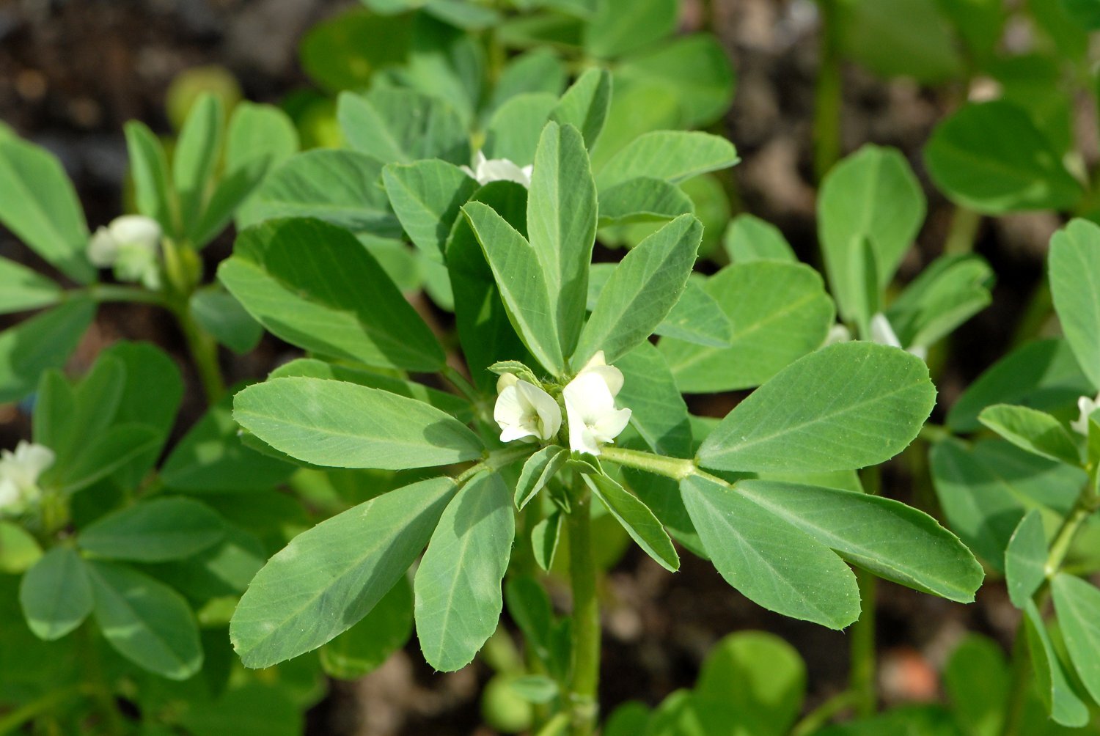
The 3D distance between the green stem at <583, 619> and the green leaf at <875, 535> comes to 0.046 meters.
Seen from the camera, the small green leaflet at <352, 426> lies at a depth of 0.183 meters.
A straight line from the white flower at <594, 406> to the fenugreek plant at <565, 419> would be 0.005 meters long.
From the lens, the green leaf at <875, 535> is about 0.184 meters away.
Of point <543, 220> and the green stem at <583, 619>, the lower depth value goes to point <543, 220>.
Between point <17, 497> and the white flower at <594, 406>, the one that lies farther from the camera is point <17, 497>.
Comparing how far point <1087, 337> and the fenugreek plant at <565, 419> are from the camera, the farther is point <1087, 337>.
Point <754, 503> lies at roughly 0.188 meters from the camera.
